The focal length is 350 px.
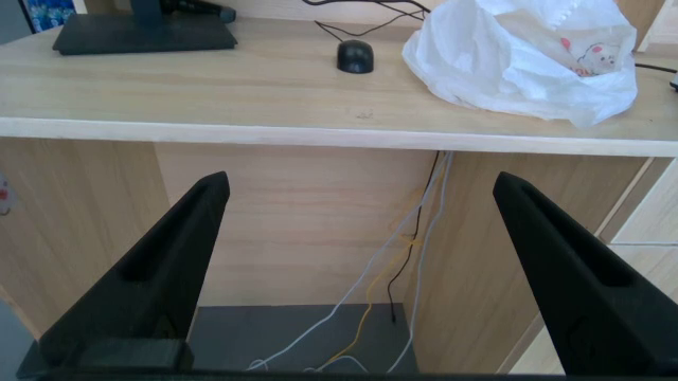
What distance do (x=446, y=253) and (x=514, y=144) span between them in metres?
0.633

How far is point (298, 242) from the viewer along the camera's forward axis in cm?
110.7

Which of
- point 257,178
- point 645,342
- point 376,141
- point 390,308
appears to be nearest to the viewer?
point 645,342

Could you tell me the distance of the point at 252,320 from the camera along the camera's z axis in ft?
4.008

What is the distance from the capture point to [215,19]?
0.610m

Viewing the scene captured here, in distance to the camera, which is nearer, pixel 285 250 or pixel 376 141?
pixel 376 141

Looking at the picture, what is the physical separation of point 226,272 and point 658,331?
1.219 meters

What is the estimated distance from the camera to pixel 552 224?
0.106m

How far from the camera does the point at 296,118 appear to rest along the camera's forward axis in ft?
1.134

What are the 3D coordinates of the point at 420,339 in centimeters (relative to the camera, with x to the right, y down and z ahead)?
(26.2, 45.3, 113.8)

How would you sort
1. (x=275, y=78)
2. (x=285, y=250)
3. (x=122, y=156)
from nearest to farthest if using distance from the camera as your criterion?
1. (x=275, y=78)
2. (x=122, y=156)
3. (x=285, y=250)

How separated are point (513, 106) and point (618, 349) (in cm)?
33.9

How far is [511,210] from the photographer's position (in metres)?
0.125

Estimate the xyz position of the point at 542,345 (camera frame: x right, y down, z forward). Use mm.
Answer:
(364, 261, 627)

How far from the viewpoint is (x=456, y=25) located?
1.375 ft

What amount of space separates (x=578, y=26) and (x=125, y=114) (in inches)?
24.51

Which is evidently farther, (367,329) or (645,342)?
(367,329)

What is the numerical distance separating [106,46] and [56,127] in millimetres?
225

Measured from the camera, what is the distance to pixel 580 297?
87 mm

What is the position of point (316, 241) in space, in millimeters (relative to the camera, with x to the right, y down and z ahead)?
(-73, 134, 1106)

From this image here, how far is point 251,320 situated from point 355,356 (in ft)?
1.236

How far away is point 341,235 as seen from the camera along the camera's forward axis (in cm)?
109.3

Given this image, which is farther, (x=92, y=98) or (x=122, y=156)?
(x=122, y=156)
